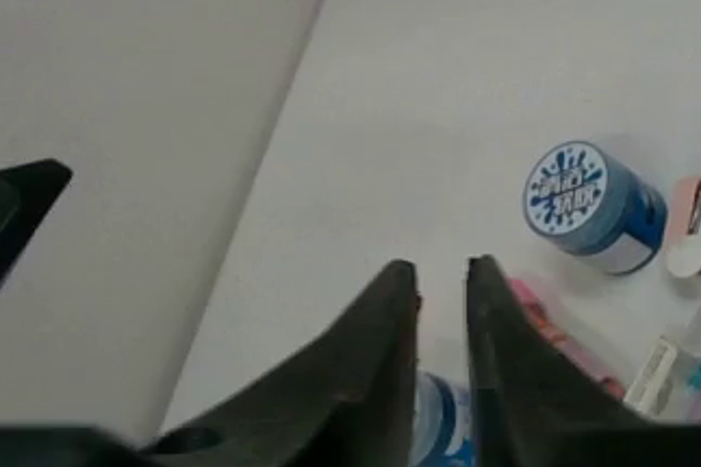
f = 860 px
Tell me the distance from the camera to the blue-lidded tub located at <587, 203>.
Approximately 19.5 in
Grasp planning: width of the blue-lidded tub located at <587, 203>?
Approximately 2.4 in
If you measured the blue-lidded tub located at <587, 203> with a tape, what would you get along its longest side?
Approximately 3.5 in
